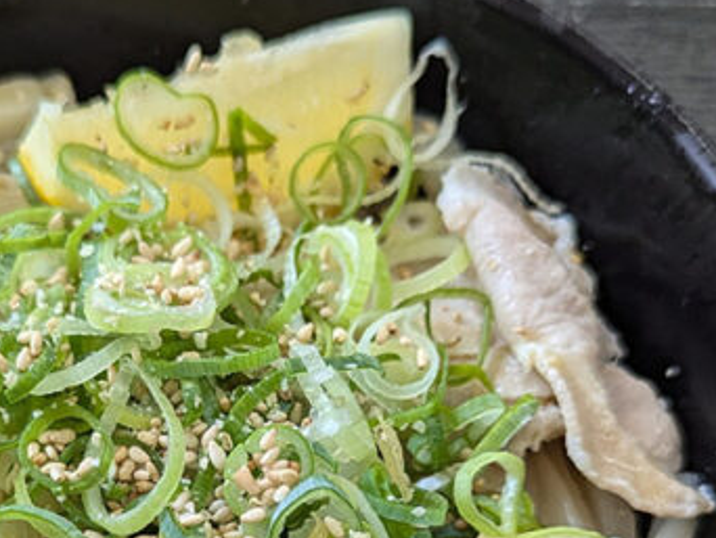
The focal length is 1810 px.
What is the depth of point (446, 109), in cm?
27.7
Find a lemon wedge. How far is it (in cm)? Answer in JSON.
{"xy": [262, 93], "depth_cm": 26.8}
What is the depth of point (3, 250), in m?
0.257
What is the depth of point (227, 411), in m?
0.243
